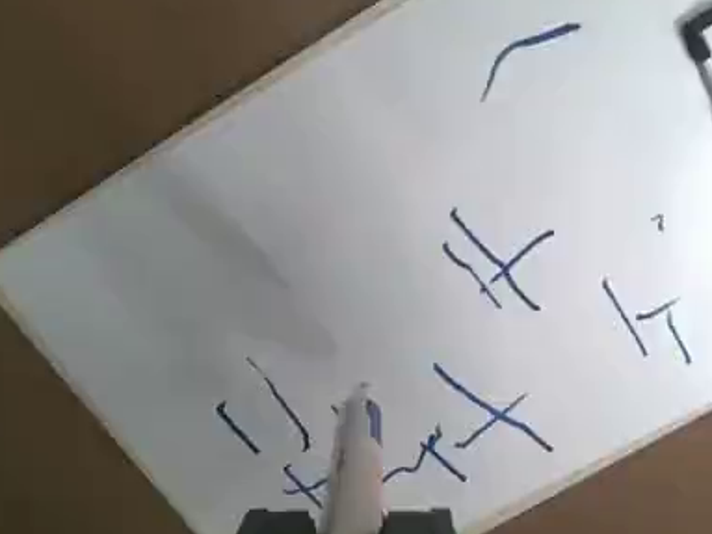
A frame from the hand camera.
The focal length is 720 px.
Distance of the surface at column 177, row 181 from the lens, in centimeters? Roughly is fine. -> Approximately 28 cm.
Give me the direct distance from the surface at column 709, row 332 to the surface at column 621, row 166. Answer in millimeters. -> Approximately 85 mm.
